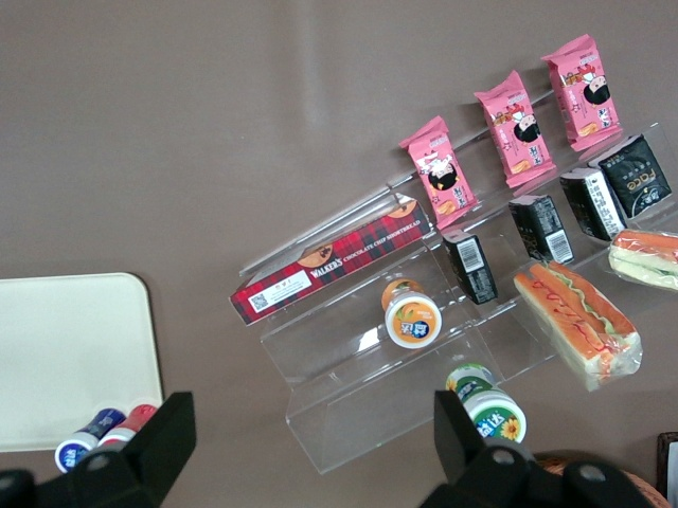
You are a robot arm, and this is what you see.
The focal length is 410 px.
Prompt: Find the depth of the point at (627, 193).
(A) 43 centimetres
(B) 20 centimetres
Response: A

Prompt: I wonder if the point at (481, 292) is further away from the camera than the point at (139, 33).
(A) No
(B) Yes
Response: A

Prompt: camera to the point at (484, 108) distance pls
(A) 48 centimetres
(B) 73 centimetres
Response: A

Prompt: Guess how far the point at (226, 352) is from the lens.
(A) 59 centimetres
(B) 27 centimetres
(C) 18 centimetres
(D) 40 centimetres
Response: A

Prompt: How far is the point at (149, 376) from me, looking through this camera?
(A) 94 centimetres
(B) 60 centimetres
(C) 24 centimetres
(D) 38 centimetres
Response: B

